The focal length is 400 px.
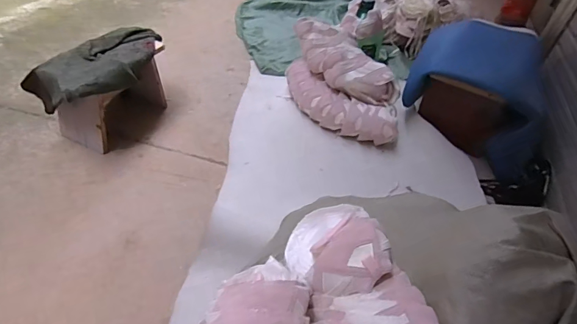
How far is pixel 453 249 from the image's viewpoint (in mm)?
610

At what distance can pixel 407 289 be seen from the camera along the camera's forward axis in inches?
21.70

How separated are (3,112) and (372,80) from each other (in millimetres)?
1223

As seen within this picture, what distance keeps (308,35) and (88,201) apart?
902 mm

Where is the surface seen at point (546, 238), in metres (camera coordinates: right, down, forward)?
(0.401, 0.119, 0.620)

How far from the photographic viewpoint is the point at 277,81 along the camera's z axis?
5.287ft

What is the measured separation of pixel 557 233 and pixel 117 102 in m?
1.262

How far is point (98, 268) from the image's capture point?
93.5 cm

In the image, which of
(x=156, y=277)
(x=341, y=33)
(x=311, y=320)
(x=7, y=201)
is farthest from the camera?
(x=341, y=33)

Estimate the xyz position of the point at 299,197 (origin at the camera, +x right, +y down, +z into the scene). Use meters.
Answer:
(0.033, 0.108, 1.225)

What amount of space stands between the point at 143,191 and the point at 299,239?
56.7 cm

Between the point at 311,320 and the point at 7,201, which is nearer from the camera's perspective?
the point at 311,320

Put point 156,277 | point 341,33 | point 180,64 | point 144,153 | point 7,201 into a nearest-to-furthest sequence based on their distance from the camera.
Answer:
point 156,277, point 7,201, point 144,153, point 341,33, point 180,64

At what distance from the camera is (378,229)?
57.9cm

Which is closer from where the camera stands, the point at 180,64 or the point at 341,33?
the point at 341,33

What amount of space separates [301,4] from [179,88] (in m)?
1.051

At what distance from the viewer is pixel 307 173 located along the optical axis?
4.159ft

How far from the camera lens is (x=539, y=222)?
634mm

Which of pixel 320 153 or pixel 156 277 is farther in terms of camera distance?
pixel 320 153

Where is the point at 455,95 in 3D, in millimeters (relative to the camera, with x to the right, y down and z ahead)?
(542, -217, 1295)

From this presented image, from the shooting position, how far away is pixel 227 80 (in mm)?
1616

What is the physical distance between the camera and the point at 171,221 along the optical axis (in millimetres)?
1029

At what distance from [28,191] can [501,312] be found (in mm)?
1159
